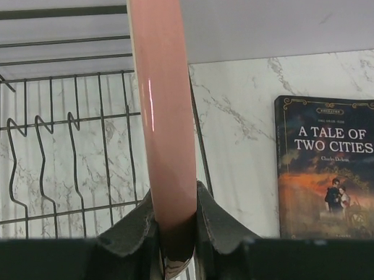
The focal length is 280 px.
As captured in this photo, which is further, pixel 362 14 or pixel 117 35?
pixel 362 14

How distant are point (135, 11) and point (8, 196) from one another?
13.26 inches

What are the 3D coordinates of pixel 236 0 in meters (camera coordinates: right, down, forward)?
(0.054, -0.150, 0.308)

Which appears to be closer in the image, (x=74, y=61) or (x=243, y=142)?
(x=74, y=61)

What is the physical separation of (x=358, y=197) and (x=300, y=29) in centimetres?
23.2

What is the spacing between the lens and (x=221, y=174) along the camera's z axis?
1.216ft

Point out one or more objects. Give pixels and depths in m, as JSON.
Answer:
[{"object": "pink-and-cream plate", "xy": [158, 103], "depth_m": 0.081}]

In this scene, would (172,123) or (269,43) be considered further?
(269,43)

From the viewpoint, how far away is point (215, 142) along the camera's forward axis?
0.38 meters

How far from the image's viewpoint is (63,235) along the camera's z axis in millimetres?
325

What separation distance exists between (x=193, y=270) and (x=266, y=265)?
331 mm

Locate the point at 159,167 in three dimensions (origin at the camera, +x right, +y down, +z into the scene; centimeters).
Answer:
(-0.8, 0.9, 8.7)

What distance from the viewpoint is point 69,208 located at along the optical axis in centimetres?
33.5

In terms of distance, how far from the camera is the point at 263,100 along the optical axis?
1.349 feet

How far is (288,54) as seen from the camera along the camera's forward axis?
1.419 ft

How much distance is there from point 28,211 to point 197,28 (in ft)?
0.97

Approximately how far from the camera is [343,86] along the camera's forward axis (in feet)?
1.43

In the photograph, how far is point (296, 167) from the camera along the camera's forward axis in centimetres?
36.7
